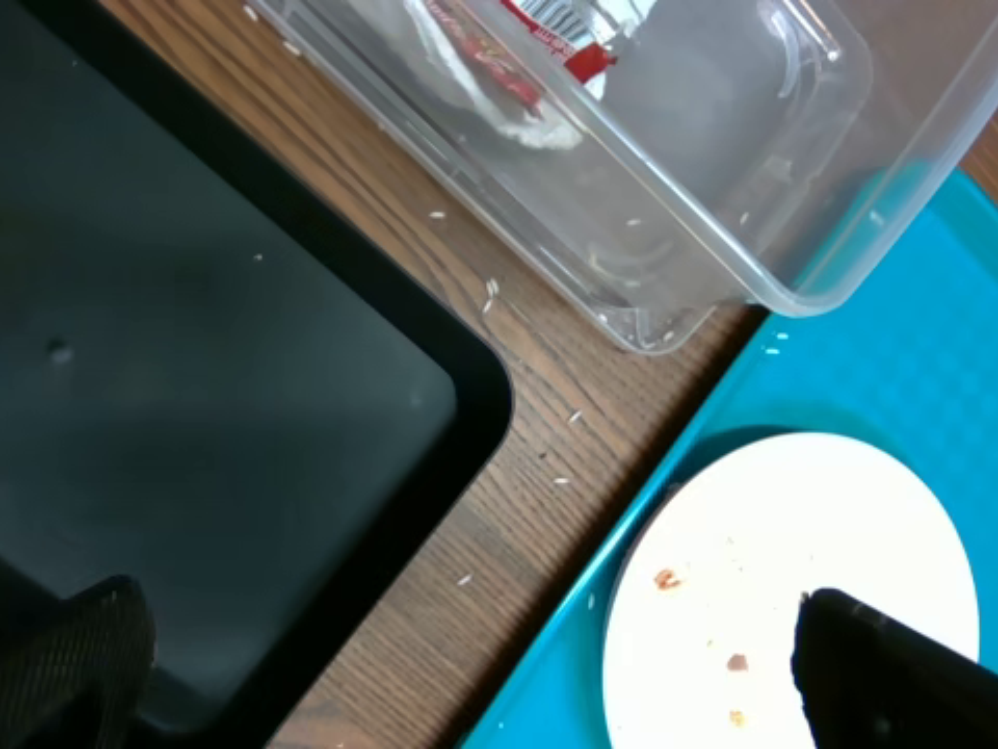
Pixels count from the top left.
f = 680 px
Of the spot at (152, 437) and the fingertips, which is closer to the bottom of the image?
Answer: the fingertips
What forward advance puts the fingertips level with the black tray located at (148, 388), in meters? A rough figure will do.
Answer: 0.14
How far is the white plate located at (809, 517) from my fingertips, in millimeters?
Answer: 255
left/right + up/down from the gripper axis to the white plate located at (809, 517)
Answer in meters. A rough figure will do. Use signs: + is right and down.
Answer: (0.15, 0.12)
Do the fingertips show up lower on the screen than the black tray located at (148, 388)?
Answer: yes
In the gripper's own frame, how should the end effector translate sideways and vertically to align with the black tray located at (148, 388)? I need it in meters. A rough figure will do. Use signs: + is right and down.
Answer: (-0.12, 0.04)
